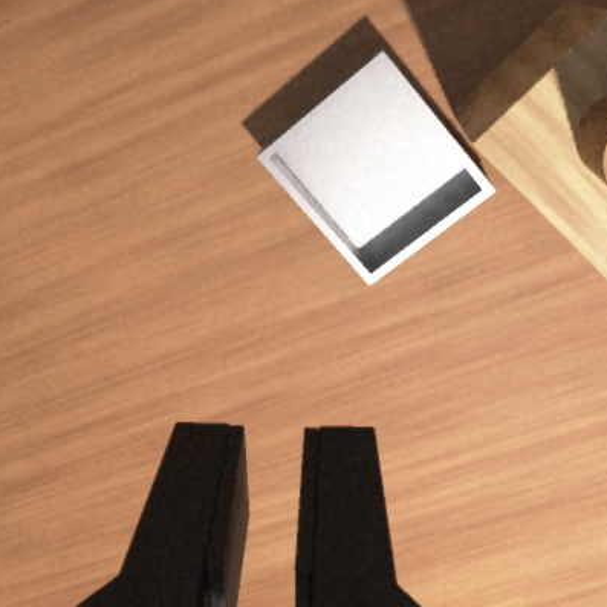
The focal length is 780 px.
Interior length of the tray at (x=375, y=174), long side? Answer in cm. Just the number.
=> 6.6
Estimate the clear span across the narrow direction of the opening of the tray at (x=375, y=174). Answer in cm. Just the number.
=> 5.9
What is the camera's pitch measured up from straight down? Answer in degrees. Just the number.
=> 24
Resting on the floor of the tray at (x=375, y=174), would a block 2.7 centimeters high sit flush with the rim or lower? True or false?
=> False.
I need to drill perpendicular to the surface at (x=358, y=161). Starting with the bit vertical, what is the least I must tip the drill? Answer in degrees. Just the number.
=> 0
